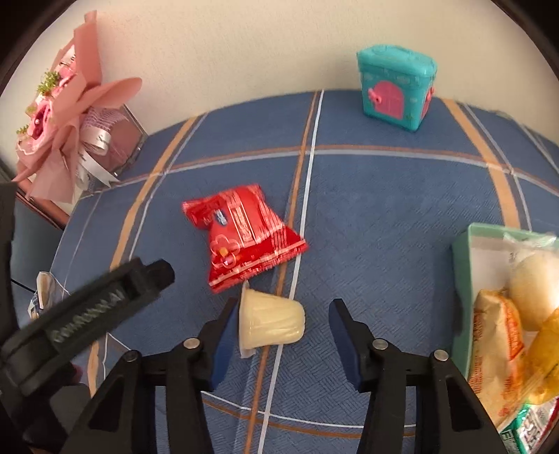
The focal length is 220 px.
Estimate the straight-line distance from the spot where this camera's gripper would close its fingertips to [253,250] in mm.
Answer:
39

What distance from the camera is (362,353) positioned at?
0.230 feet

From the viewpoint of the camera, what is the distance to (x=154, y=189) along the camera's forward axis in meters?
0.245

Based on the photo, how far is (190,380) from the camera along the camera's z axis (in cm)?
5.5

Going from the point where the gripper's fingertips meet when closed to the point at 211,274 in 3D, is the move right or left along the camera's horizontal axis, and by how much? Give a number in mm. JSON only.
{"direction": "left", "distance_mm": 45}

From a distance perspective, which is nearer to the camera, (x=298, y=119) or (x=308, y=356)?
(x=308, y=356)

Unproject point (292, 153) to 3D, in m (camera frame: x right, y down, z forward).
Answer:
(0.009, -0.092, 0.199)

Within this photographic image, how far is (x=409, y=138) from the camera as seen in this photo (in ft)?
0.576

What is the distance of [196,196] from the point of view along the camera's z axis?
211 millimetres

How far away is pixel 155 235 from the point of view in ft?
0.673

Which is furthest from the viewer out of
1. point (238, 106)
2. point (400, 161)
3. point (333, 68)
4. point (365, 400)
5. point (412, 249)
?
point (238, 106)

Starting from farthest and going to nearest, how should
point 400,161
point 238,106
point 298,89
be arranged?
point 238,106
point 298,89
point 400,161

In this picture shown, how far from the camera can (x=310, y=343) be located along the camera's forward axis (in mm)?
127

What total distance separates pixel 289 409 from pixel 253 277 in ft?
0.324

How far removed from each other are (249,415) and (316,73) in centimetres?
39.3

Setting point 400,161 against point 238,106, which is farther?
point 238,106

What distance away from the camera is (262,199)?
0.143m

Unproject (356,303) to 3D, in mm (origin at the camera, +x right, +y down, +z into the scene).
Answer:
(47, 37, 130)

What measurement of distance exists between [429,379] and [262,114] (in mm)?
314

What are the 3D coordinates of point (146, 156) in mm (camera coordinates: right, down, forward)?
(-248, -163, 309)

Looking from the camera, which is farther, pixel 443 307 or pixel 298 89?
pixel 298 89

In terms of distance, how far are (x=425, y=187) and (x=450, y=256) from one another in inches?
2.47

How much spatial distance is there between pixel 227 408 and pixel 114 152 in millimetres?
430

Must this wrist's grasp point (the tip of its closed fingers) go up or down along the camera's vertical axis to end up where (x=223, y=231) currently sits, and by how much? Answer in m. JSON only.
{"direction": "up", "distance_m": 0.046}

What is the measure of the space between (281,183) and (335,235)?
0.070 meters

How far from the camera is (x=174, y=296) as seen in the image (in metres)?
0.167

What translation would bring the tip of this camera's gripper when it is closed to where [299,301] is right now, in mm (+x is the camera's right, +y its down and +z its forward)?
(10, 1, 12)
